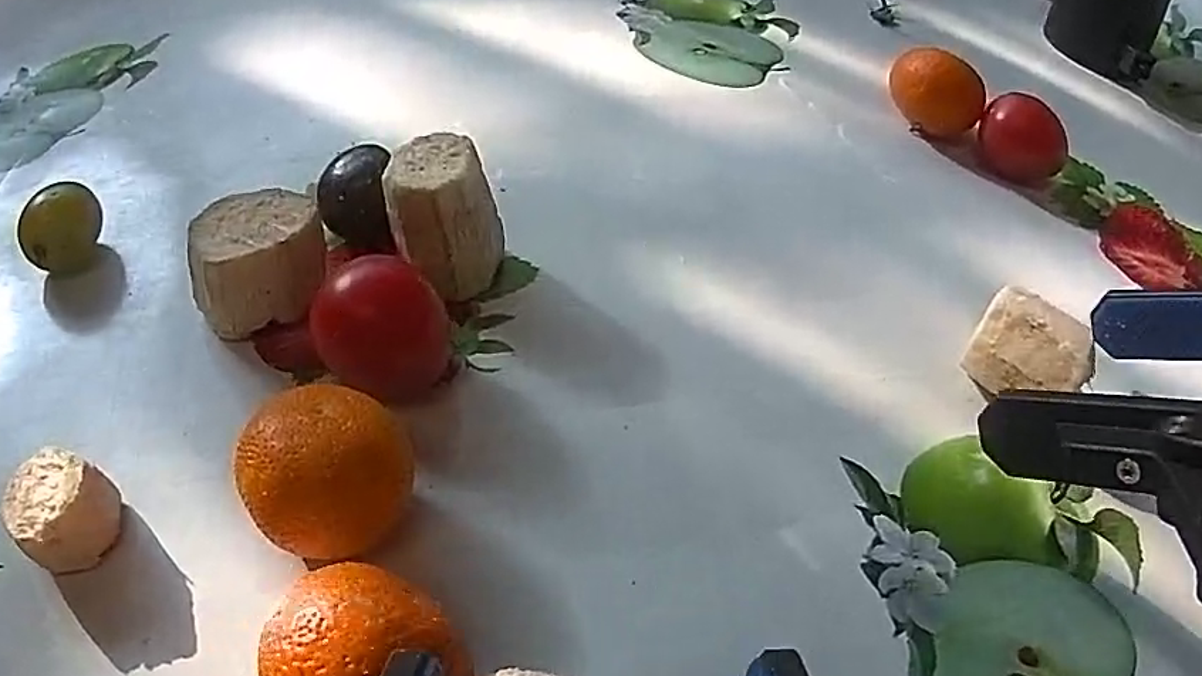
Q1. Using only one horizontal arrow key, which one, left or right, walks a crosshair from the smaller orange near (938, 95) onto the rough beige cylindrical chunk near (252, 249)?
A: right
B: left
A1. B

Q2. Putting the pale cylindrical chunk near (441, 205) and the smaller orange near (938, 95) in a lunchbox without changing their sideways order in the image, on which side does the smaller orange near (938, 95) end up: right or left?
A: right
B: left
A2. A

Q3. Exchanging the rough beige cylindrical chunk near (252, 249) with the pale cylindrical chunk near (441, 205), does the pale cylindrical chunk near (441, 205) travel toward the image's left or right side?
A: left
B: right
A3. A

